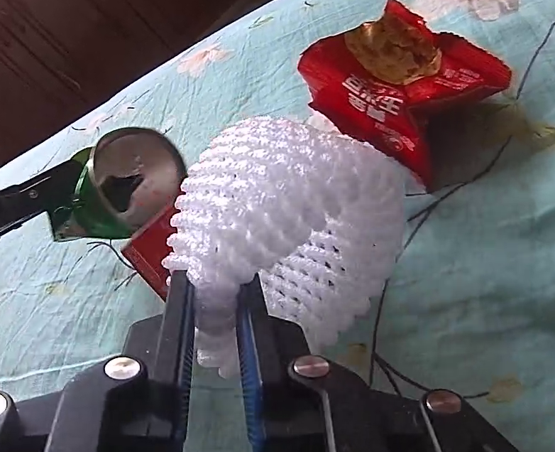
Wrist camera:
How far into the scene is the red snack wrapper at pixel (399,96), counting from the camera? 6.6in
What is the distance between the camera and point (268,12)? 13.4in
